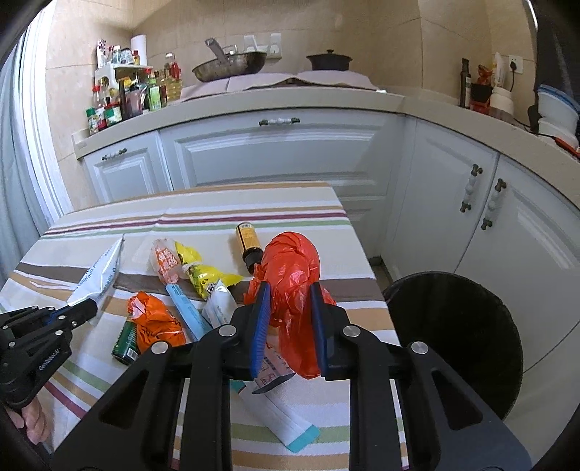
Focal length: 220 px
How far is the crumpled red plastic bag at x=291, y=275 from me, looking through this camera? About 12.1 centimetres.
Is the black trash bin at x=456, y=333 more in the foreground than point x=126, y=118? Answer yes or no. Yes.
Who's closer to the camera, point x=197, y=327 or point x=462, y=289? Point x=197, y=327.
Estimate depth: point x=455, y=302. About 28.4 centimetres.
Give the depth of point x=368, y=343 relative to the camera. About 6.8 centimetres.
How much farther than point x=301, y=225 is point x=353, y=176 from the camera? About 44.4 centimetres.
